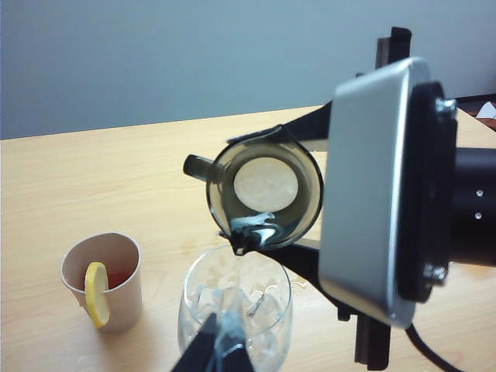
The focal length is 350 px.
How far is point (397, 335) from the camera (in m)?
0.406
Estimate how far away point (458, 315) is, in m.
0.432
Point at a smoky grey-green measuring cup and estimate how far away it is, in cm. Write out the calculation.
Position in the image: (267, 194)
Opposite edges: (233, 139), (295, 239)
Size in pixels = √((295 − 233)² + (239 − 139)²) = 118 px
Real size ≈ 6.0 cm
Distance = focal length × real size / size in pixels = 350 × 6.0 / 118 = 17.8 cm
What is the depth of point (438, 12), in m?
2.113
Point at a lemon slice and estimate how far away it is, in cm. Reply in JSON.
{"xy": [96, 296], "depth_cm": 30.2}
